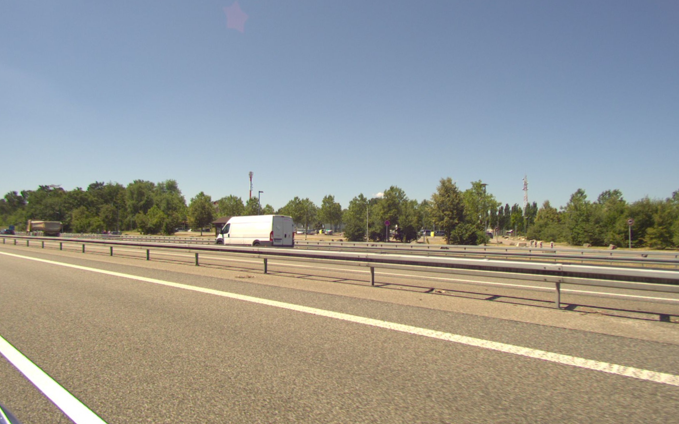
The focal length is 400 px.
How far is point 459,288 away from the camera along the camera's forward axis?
955cm

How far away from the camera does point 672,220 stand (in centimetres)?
3882

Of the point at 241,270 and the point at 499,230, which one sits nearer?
the point at 241,270

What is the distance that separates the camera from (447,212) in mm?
46341

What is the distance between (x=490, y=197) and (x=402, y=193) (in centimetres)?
2758

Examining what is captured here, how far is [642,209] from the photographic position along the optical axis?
3948 cm

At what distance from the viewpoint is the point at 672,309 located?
7.19 metres

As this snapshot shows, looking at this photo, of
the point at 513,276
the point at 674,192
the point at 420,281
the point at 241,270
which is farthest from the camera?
the point at 674,192

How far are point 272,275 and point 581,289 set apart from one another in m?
8.09

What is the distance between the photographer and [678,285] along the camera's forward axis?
5968 mm

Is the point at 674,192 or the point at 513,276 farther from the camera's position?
the point at 674,192

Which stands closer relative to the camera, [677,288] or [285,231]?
[677,288]

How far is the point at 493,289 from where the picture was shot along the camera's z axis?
9372 millimetres

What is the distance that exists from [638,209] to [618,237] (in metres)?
3.11

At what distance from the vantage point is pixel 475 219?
46231 mm

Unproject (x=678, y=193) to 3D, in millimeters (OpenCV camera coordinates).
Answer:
(64755, -3368, 79461)

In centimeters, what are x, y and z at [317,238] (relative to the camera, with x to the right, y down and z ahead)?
(-134, 160, 2449)

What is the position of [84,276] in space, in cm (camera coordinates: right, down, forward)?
(-772, 188, 1183)

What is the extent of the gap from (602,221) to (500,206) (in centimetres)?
1170

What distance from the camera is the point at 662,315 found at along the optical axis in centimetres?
654

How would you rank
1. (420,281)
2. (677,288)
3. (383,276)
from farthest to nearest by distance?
(383,276)
(420,281)
(677,288)

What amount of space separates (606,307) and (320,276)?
279 inches

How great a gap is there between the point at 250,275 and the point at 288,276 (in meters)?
1.11
